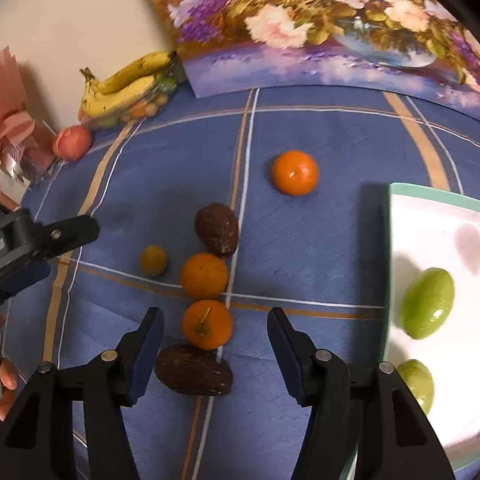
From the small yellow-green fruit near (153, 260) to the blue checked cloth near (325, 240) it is 0.14 m.
